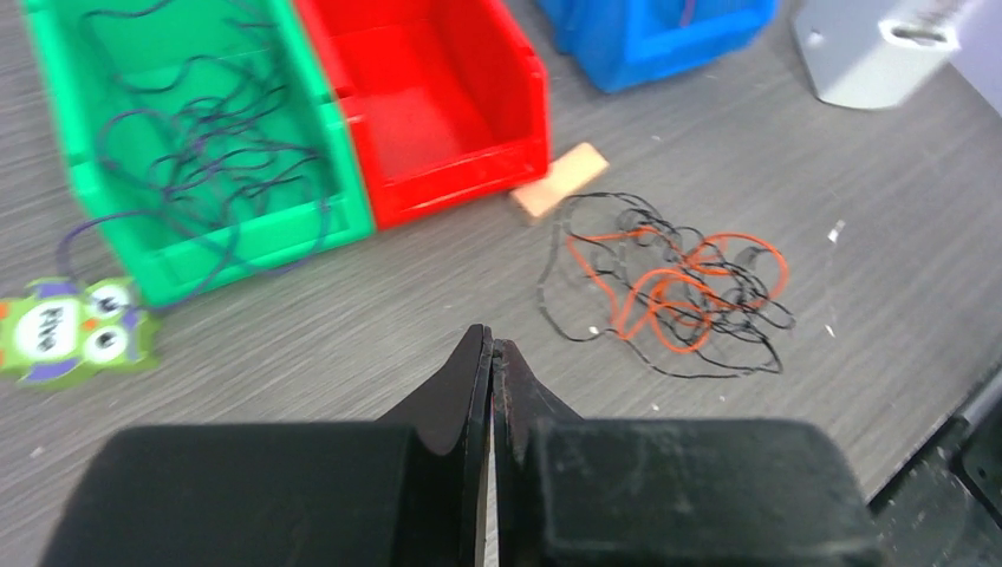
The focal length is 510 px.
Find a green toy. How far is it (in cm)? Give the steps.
Position in the image: (75, 333)
Endpoints: (79, 288), (79, 383)
Size in pixels = 383 - 288 = 95 px
Physical size ≈ 4.8 cm
Depth = focal length · physical size / size in pixels = 510 · 4.8 / 95 = 25.8 cm
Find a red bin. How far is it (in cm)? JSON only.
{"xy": [433, 65], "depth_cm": 38.0}
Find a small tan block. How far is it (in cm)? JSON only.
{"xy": [583, 164], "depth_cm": 36.2}
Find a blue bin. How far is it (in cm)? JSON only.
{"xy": [635, 40], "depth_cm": 34.6}
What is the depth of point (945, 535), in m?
0.334
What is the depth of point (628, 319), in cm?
34.3
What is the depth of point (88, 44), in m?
0.281
